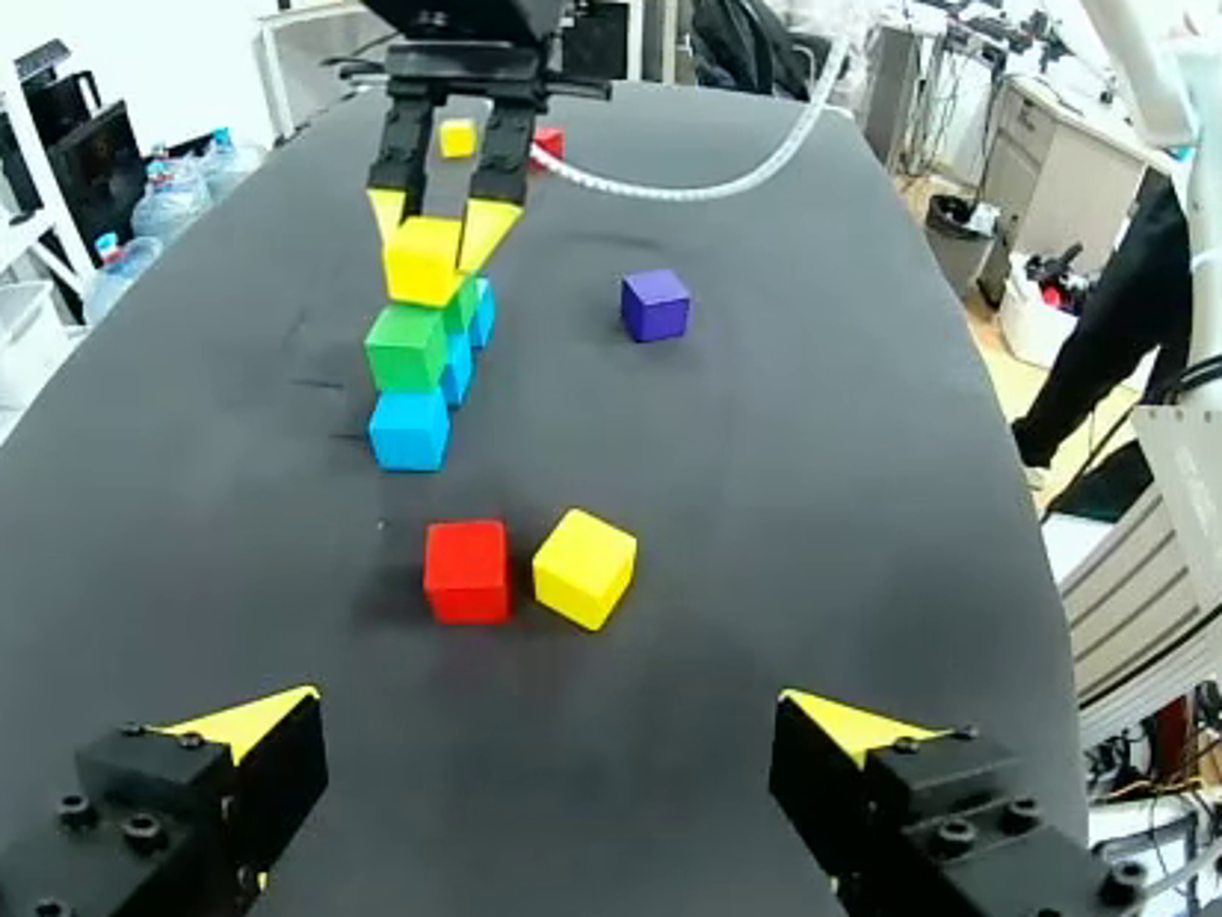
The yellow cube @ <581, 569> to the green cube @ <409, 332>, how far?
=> approx 13.4 centimetres
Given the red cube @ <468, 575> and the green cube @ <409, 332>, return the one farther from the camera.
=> The green cube, I'd say.
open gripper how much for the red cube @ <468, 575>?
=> 3.2 centimetres wide.
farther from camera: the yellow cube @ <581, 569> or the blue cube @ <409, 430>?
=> The blue cube lies farther out.
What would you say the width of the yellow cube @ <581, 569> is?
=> The yellow cube @ <581, 569>: about 3.5 centimetres.
